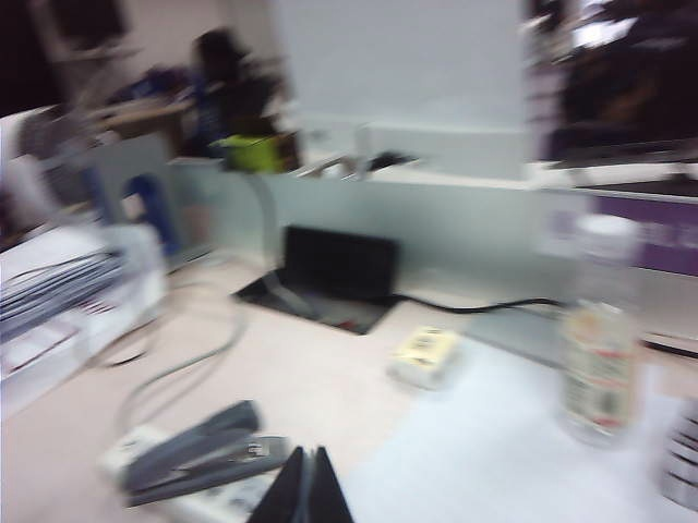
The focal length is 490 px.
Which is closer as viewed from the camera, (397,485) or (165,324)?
(397,485)

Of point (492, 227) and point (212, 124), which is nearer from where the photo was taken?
point (492, 227)

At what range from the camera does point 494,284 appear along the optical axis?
67.9 centimetres

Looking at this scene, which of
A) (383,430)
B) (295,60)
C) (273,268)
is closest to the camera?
(383,430)

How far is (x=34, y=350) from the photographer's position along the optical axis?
0.662m

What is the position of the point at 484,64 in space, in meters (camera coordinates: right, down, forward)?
(0.182, -0.274, 0.699)

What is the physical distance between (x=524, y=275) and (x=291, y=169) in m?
0.721

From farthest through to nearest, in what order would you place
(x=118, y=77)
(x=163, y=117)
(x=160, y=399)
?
1. (x=118, y=77)
2. (x=163, y=117)
3. (x=160, y=399)

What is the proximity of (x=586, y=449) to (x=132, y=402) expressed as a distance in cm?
48.5

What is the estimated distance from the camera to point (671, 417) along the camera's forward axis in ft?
1.523

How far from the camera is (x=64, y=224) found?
1.011 m

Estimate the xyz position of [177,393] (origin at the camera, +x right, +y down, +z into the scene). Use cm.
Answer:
(-21.0, 15.8, 58.7)

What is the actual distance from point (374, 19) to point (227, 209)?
421 mm

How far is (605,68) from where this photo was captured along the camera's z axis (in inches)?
75.84

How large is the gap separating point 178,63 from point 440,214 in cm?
449.8

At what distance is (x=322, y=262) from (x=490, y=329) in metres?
0.291

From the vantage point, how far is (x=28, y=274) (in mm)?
755

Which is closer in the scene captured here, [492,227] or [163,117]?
[492,227]

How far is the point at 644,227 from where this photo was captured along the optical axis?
53.4 centimetres

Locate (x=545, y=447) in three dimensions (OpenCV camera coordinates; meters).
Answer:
(0.172, 0.170, 0.451)

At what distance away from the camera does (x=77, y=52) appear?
149.77 inches

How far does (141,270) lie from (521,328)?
1.924 ft

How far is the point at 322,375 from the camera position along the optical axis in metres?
0.585
